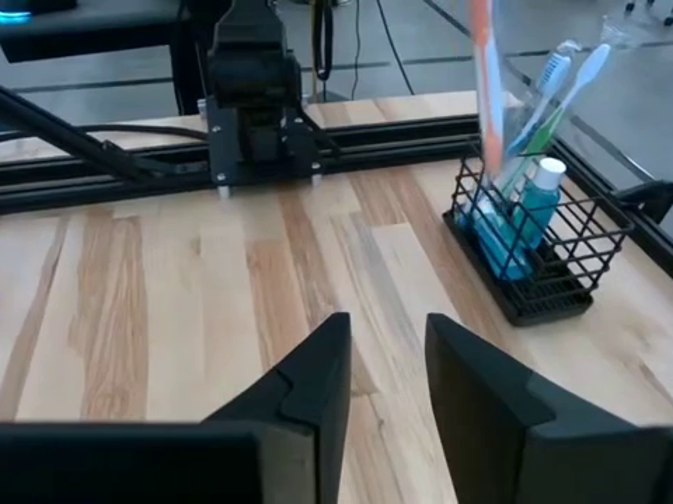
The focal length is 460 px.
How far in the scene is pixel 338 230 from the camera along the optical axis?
48.0cm

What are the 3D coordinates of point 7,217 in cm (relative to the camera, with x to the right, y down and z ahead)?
(-34.9, -3.7, 48.3)

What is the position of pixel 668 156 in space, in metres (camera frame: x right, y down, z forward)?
(1.697, -0.492, 2.261)

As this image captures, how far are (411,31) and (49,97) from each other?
7.843ft

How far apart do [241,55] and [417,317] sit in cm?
29.8

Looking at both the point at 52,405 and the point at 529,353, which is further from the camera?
the point at 529,353

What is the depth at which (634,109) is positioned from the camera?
2624mm

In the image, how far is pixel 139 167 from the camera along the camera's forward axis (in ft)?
1.62

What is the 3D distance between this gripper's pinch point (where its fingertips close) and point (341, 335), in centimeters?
2.3

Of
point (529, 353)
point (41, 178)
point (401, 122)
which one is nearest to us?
point (529, 353)

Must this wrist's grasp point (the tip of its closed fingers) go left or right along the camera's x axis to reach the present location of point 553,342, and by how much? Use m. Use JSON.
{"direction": "right", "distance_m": 0.173}

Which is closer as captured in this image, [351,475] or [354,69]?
[351,475]

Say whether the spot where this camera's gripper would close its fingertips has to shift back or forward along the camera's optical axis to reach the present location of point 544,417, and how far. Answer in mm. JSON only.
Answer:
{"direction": "back", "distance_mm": 51}

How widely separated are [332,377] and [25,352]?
39.1cm

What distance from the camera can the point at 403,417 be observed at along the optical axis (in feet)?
1.09

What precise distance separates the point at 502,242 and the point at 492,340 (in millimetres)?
86

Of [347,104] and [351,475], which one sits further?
[347,104]

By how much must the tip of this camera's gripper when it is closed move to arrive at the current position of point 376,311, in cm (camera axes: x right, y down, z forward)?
(2.3, 3.4, 29.5)

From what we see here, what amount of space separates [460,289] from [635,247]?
0.21 metres

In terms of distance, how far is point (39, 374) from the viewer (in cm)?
35.3

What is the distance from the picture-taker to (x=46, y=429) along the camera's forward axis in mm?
36

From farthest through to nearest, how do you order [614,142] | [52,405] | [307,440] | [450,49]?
[450,49], [614,142], [52,405], [307,440]

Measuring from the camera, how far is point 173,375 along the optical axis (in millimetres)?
356

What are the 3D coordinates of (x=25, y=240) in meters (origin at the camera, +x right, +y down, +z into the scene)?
(-0.313, -0.012, 0.459)

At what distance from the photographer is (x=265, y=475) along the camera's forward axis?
0.04 m

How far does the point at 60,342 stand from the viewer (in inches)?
14.74

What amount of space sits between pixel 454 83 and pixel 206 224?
254.6 centimetres
